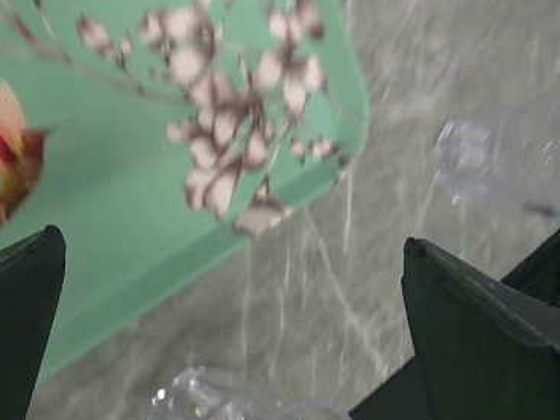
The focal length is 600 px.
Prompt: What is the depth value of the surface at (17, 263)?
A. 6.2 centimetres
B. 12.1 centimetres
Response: B.

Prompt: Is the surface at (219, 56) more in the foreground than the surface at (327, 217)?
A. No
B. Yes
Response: B.

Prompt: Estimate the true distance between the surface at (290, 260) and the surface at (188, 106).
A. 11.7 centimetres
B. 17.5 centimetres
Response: A.

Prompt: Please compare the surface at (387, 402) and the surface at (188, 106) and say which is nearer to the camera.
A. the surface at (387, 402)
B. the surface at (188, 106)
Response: B.

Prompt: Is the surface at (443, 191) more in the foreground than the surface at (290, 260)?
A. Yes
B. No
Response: B.

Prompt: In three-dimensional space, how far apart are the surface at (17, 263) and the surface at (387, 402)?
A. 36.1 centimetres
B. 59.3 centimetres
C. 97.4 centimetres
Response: A.

